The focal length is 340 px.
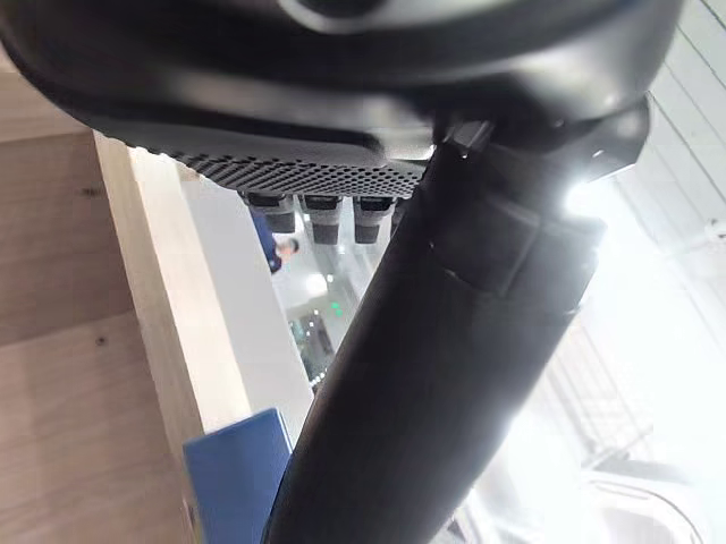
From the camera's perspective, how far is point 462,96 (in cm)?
4.4

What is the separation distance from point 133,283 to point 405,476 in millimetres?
191

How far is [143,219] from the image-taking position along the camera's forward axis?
19.3cm

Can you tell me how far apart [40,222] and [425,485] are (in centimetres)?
33.9

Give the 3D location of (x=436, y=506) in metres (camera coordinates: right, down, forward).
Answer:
(0.011, 0.041, 0.064)

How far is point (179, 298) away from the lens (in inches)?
7.75

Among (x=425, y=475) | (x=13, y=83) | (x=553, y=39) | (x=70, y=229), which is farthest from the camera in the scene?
(x=70, y=229)

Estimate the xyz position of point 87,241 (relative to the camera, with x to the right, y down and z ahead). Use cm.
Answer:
(-24.2, -4.1, 28.6)

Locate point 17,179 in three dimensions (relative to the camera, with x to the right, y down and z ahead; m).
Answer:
(-0.237, -0.074, 0.221)

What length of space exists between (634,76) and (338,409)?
6.7cm

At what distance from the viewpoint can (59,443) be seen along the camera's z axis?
0.296m

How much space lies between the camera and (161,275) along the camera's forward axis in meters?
0.184

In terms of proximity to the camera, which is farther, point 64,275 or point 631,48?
point 64,275

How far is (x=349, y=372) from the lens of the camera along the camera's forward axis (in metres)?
0.062

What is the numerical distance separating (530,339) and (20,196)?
0.333 meters

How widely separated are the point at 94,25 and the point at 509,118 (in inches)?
1.97

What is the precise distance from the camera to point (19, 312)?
296 mm

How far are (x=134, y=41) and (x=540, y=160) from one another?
52 millimetres

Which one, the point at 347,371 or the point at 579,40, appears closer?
the point at 579,40

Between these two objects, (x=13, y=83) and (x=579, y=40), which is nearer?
(x=579, y=40)

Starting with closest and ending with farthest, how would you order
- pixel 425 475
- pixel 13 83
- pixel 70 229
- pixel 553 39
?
pixel 553 39
pixel 425 475
pixel 13 83
pixel 70 229

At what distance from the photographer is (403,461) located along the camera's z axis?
61 mm

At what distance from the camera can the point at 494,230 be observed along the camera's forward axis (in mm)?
49
